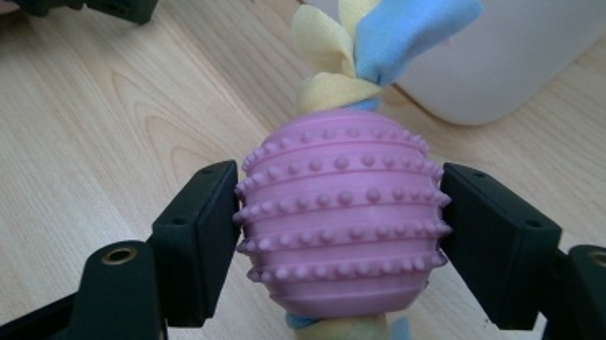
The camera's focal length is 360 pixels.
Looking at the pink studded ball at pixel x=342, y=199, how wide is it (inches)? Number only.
1.9
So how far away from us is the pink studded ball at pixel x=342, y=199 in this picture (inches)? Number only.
3.0
